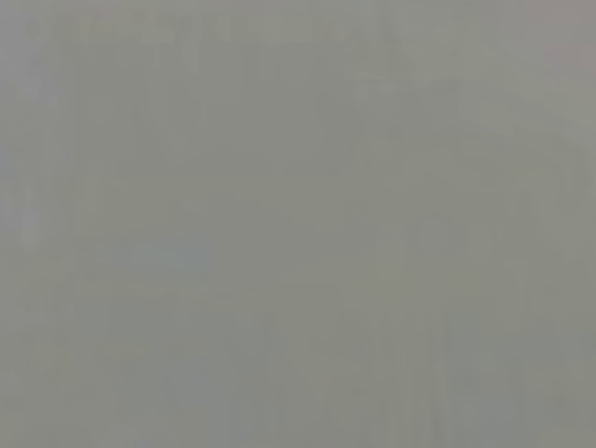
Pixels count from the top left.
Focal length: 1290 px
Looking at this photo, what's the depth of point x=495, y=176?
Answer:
45.9 centimetres
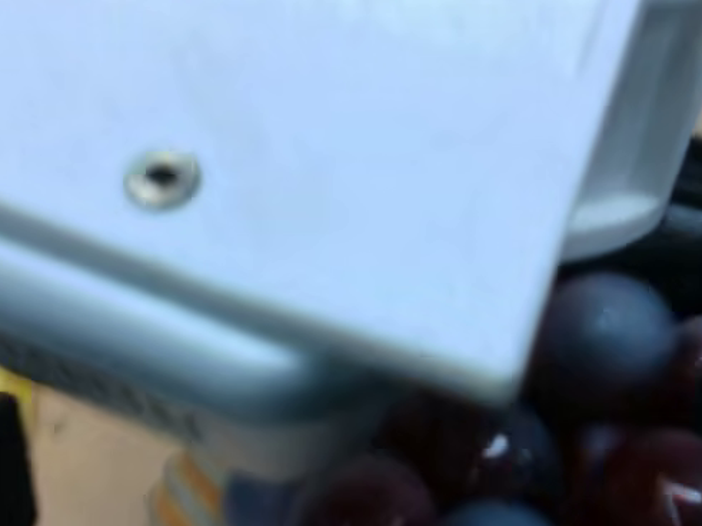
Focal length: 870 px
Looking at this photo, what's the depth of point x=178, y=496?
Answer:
36.8 centimetres
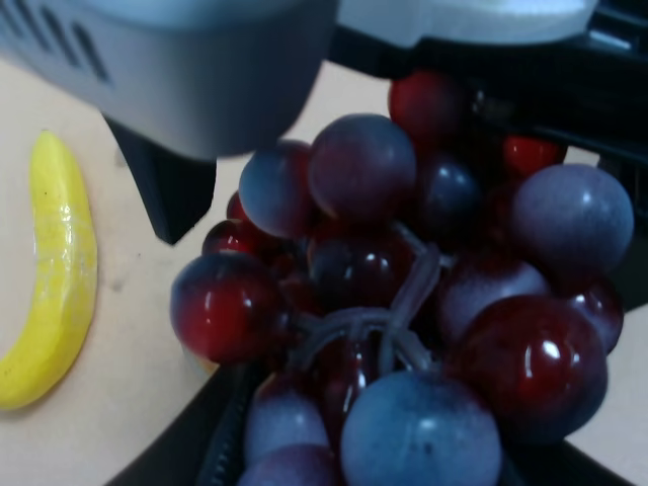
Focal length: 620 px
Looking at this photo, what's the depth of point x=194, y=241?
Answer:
41.7 centimetres
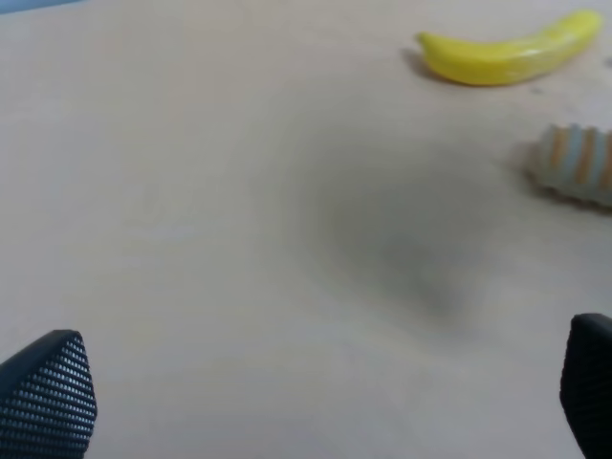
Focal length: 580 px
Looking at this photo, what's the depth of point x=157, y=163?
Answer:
47.4 centimetres
